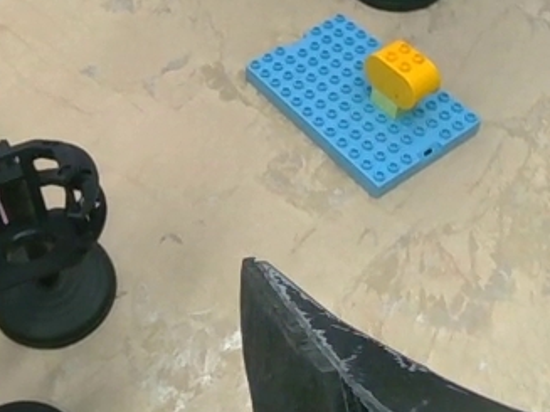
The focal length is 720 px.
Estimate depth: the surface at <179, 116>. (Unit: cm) 72.3 cm from the camera.
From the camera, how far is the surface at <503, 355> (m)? The depth is 0.598 m.
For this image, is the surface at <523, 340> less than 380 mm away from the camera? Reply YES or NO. NO.
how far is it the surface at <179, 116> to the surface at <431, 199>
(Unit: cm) 25.0 cm or so.
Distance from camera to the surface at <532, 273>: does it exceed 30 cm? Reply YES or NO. YES.
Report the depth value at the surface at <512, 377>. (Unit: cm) That's 58.7 cm.
